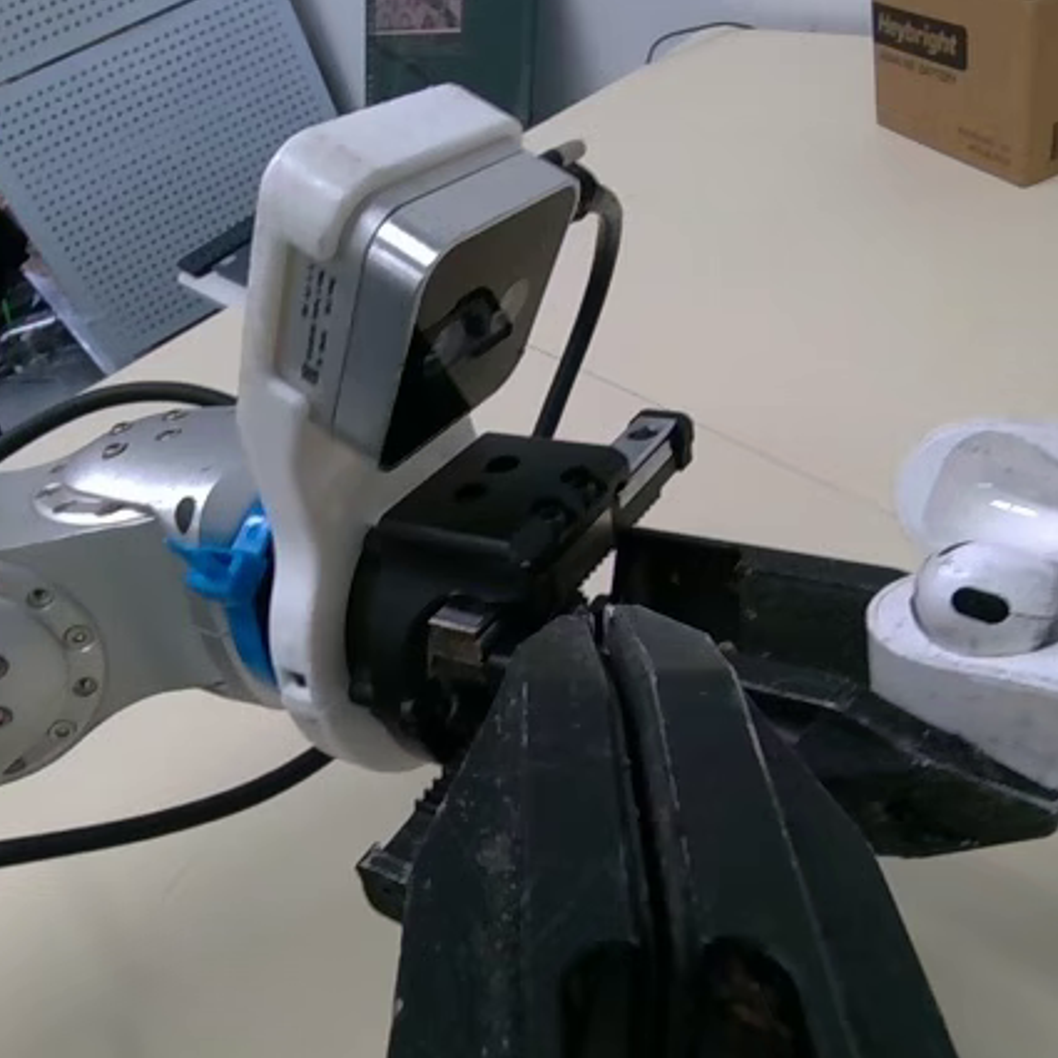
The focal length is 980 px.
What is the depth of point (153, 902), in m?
0.337
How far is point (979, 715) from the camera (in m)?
0.118
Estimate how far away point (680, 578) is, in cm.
18.0
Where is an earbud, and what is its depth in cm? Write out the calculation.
Location: (987, 603)
Endpoints: (976, 654), (997, 547)
Apparent size = √((997 − 976)² + (654 − 547)²) = 109 px
Real size ≈ 1.4 cm
Depth = focal length × real size / apparent size = 980 × 1.4 / 109 = 12.6 cm
